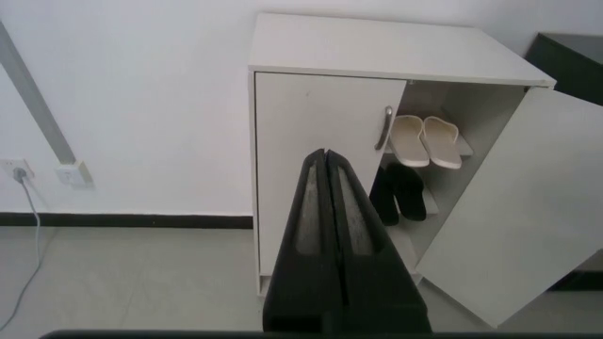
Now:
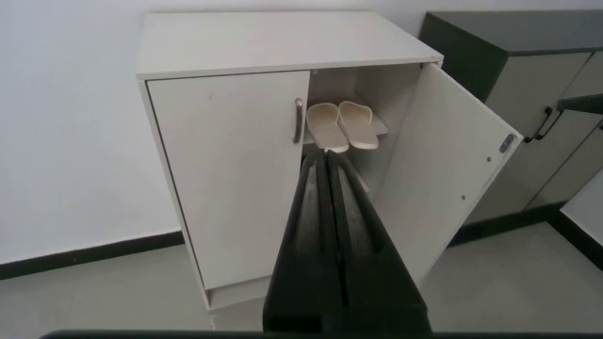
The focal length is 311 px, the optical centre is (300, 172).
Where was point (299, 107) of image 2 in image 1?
[388, 115]
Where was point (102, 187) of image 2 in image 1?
[188, 163]
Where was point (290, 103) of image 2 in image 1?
[380, 110]
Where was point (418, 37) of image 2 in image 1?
[526, 59]
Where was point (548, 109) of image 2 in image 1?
out of view
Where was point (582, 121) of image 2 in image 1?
out of view
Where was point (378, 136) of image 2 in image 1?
[461, 156]
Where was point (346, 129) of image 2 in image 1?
[428, 144]
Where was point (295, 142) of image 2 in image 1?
[377, 149]
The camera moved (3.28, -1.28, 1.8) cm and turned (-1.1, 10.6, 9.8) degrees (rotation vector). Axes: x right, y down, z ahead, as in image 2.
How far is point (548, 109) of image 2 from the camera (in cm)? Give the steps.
Match in image 1: out of view, so can't triangulate
Estimated depth ~ 73.4 cm
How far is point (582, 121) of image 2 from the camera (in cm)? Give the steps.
Match in image 1: out of view, so can't triangulate
Estimated depth ~ 83.4 cm
